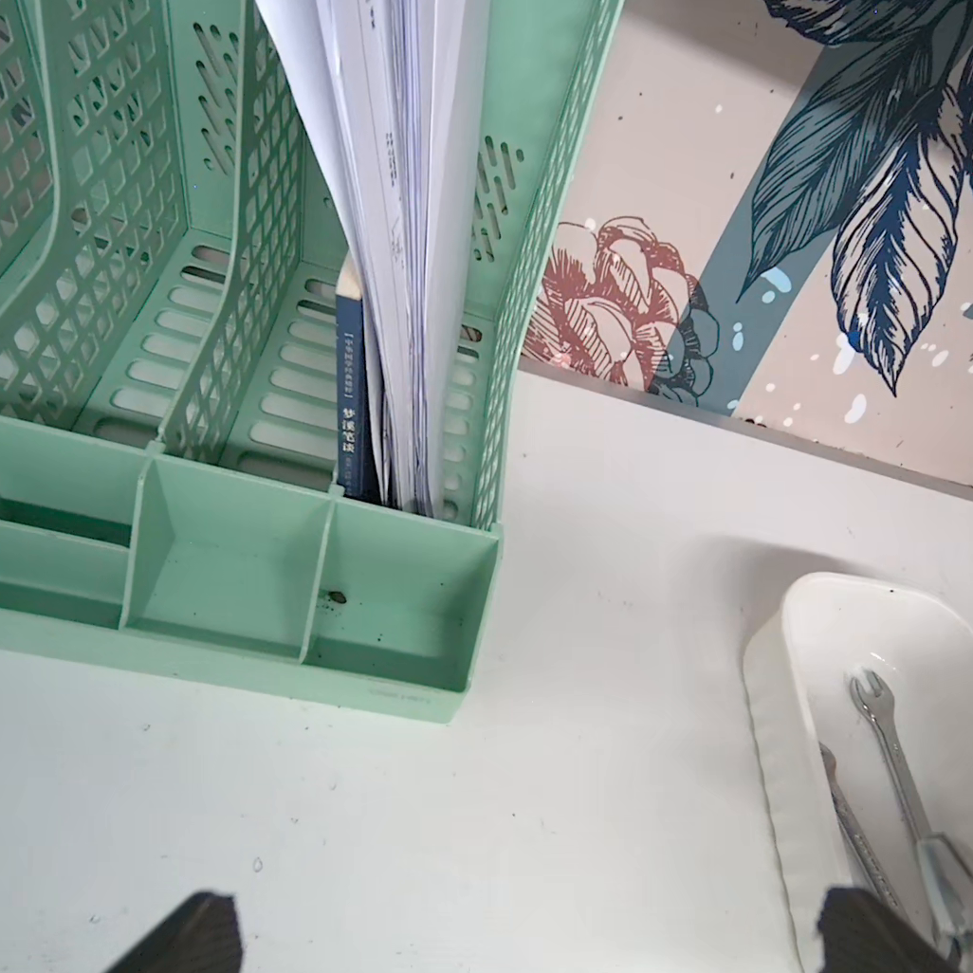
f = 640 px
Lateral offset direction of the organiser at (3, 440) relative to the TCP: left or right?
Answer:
Left.
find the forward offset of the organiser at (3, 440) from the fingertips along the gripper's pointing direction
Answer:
21.2 centimetres.
